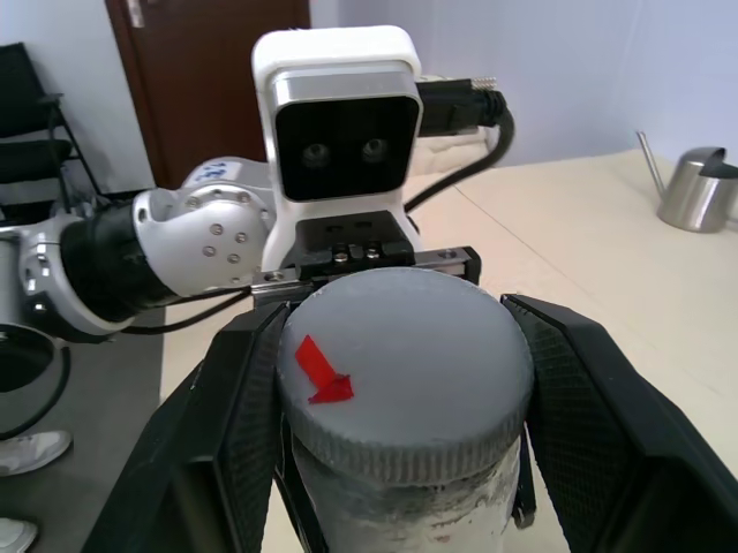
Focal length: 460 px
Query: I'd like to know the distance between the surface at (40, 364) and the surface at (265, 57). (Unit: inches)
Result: Roughly 8.4 inches in a straight line.
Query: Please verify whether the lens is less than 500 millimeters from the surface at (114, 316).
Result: Yep.
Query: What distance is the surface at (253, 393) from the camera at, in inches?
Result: 2.8 inches.
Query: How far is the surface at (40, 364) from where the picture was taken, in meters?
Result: The camera is 0.238 meters from the surface at (40, 364).
